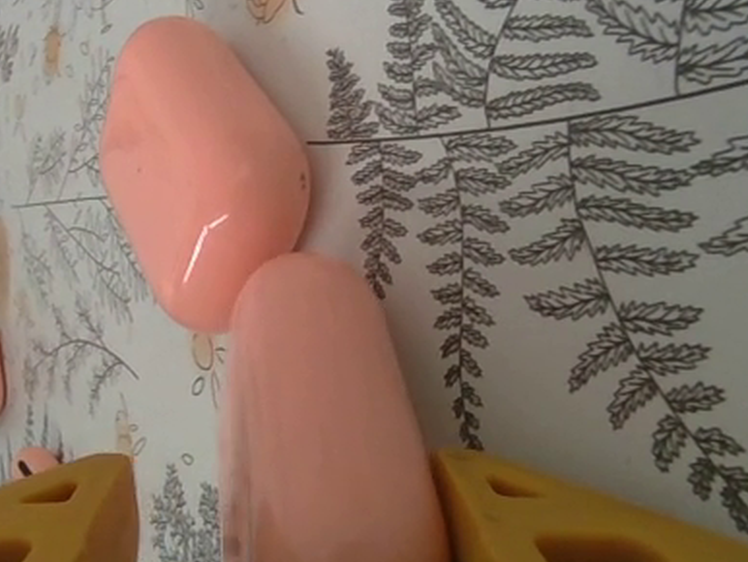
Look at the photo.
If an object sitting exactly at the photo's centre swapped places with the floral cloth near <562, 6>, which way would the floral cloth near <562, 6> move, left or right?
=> left
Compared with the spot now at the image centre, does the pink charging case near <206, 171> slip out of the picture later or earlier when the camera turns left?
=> later
